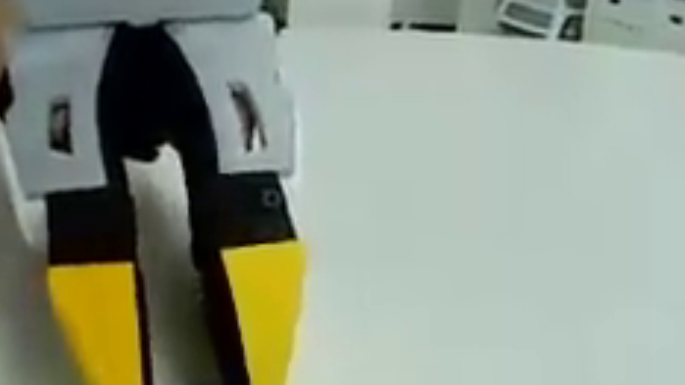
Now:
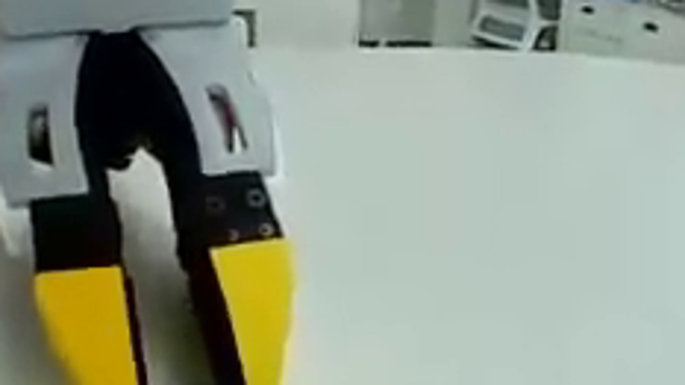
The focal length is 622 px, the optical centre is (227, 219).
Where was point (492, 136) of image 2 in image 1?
[568, 123]
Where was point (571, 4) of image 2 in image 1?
out of view
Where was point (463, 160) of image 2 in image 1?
[550, 144]
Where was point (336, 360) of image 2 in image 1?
[506, 317]
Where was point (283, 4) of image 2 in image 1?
out of view
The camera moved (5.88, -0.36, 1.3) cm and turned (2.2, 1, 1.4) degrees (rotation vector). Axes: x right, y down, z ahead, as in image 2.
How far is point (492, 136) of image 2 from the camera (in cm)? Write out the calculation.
Match in image 1: (568, 123)
Lens distortion: too large to triangulate
Estimated depth ≈ 39.5 cm
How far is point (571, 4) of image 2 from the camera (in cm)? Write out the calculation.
Match in image 1: out of view, so can't triangulate
Estimated depth ≈ 258.3 cm
